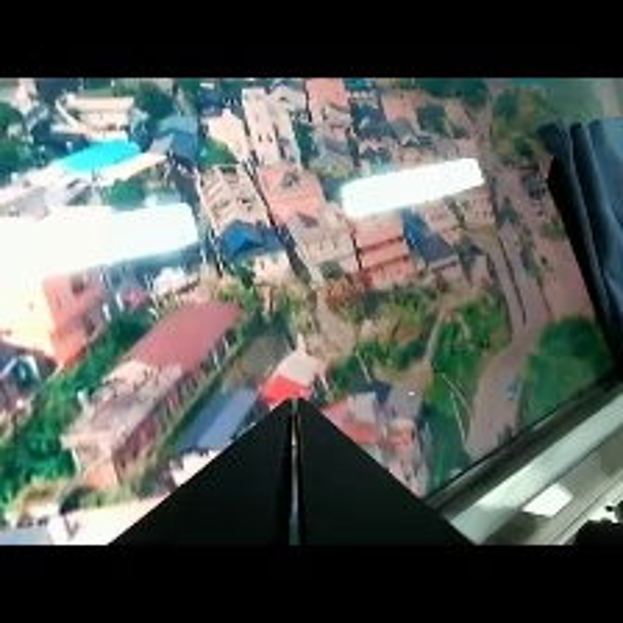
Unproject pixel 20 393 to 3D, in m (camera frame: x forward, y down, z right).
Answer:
(0.476, 0.051, -0.192)

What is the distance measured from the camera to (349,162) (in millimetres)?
704

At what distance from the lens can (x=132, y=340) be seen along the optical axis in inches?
20.94

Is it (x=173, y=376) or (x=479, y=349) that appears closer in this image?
(x=173, y=376)

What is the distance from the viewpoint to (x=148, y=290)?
0.546 metres

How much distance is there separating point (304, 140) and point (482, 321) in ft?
1.023

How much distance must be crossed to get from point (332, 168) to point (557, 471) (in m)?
0.467

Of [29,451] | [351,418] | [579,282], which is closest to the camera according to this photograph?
[29,451]

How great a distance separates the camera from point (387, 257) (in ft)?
2.361

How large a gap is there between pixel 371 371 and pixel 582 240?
0.451 meters

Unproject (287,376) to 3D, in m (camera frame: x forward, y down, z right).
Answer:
(0.618, 0.051, -0.002)

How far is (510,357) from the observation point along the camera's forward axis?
82.5 centimetres

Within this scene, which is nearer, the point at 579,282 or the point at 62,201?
the point at 62,201

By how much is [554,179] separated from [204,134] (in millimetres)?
567

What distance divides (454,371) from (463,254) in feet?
0.469

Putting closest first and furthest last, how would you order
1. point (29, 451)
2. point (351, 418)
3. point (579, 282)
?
point (29, 451), point (351, 418), point (579, 282)

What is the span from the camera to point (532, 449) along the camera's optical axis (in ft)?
2.681

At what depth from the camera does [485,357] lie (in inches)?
31.35

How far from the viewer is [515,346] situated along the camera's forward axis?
0.835m

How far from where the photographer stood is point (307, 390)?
2.065 feet

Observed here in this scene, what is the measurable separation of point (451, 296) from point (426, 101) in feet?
0.771

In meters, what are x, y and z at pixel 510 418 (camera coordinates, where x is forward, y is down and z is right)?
(0.809, 0.117, 0.266)

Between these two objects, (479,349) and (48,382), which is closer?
(48,382)
